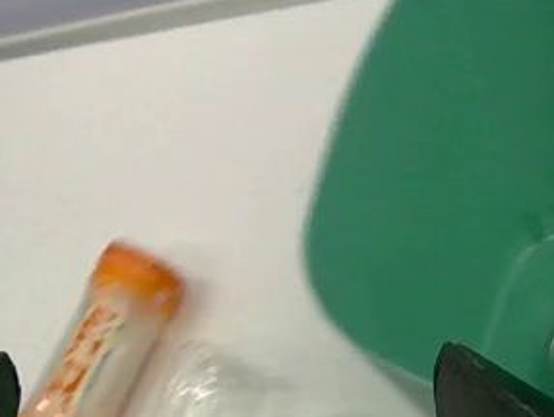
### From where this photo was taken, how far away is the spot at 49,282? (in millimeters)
644 mm

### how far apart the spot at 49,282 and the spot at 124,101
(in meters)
0.186 m

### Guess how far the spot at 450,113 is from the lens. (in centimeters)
33.9 cm

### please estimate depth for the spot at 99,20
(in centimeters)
80.1 cm

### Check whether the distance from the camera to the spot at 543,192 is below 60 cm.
Yes

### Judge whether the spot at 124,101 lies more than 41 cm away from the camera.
Yes

